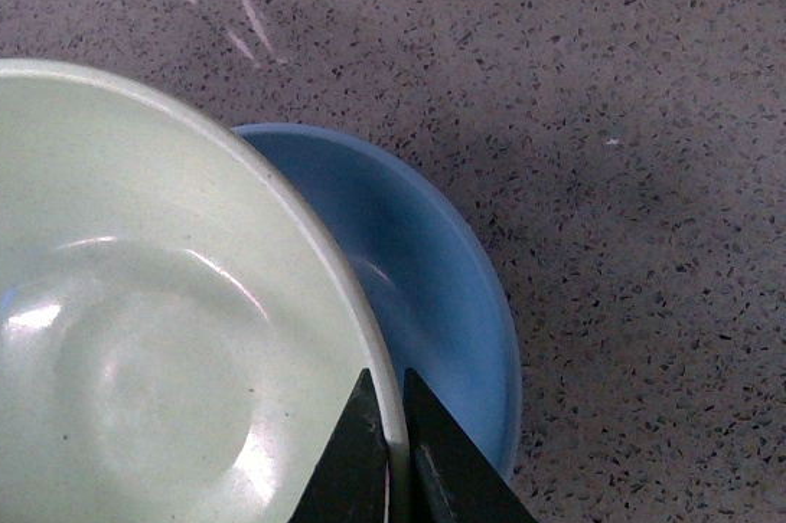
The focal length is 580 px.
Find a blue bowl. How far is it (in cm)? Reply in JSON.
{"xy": [393, 199], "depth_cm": 14.8}
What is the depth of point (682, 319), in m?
0.168
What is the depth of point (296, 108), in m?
0.218
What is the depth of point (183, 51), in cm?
23.9
